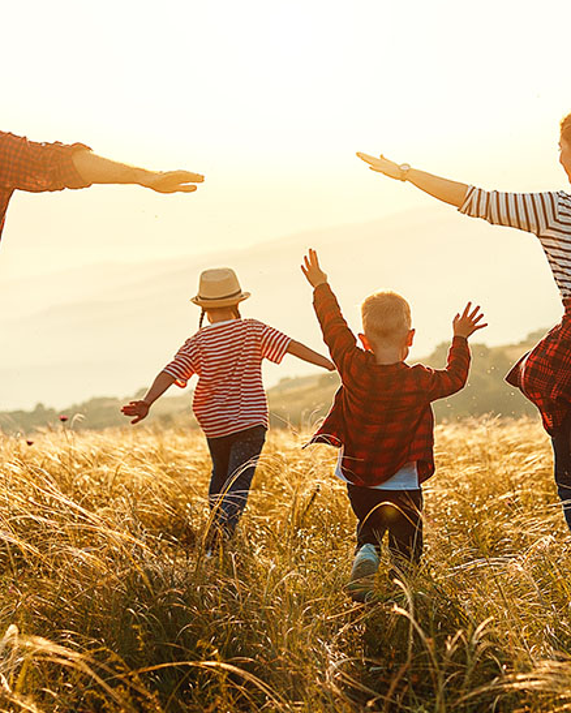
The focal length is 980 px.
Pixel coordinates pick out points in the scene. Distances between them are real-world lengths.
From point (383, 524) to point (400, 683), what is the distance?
4.21 feet

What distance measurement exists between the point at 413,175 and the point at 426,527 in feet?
5.01

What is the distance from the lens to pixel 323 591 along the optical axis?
12.1 ft

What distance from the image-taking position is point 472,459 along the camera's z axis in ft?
22.9

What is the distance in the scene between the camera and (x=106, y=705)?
2837 mm

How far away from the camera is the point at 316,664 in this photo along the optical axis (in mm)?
3078

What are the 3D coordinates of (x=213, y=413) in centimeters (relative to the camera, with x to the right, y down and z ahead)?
(-39, 31, 521)

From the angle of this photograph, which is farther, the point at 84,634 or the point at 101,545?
the point at 101,545

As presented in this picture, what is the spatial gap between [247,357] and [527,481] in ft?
6.75

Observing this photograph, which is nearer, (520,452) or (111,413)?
(520,452)

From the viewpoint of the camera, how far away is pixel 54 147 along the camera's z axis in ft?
13.9

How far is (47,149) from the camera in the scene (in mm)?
4255

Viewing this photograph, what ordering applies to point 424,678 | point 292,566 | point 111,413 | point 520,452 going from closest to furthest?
point 424,678, point 292,566, point 520,452, point 111,413

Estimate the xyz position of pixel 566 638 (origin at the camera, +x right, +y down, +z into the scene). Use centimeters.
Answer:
(95, 95, 332)

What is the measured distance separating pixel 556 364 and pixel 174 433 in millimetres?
7060

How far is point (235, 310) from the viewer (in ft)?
17.7

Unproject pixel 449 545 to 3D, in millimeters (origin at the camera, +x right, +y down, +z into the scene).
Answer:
(775, 897, 4648)

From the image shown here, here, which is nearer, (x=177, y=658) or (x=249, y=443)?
(x=177, y=658)

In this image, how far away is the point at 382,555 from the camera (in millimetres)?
3998

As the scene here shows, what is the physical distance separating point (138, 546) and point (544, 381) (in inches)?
73.0

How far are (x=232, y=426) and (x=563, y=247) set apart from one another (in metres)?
1.96

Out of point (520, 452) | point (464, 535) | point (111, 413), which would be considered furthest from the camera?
point (111, 413)

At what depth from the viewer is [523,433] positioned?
28.6 feet
